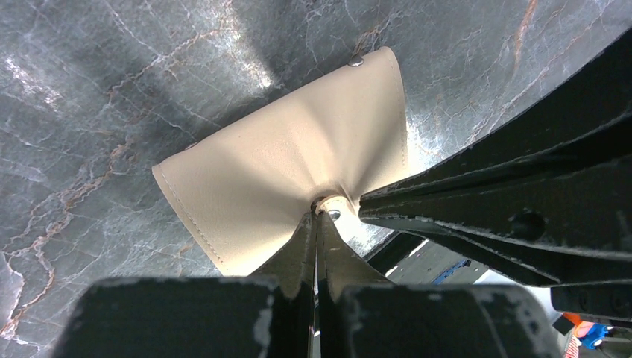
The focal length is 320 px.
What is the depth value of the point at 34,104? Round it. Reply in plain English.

Estimated at 9 cm.

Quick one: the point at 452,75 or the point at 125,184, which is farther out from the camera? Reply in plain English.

The more distant is the point at 452,75.

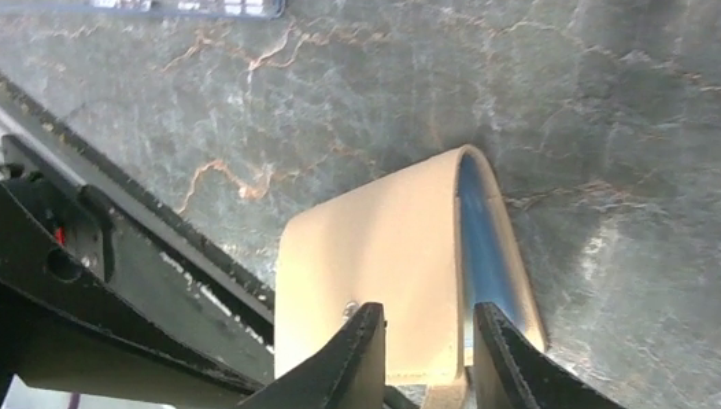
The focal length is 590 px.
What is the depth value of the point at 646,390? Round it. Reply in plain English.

Estimated at 17 cm.

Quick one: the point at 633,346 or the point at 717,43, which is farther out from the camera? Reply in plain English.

The more distant is the point at 633,346.

